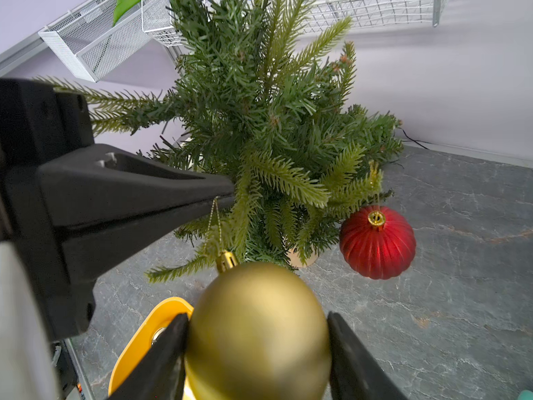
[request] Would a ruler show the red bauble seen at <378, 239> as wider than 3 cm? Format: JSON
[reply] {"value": true}
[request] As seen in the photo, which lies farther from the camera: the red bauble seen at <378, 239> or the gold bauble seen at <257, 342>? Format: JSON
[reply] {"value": "red bauble"}
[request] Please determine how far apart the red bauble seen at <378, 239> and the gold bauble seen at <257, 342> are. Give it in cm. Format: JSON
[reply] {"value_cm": 13.4}
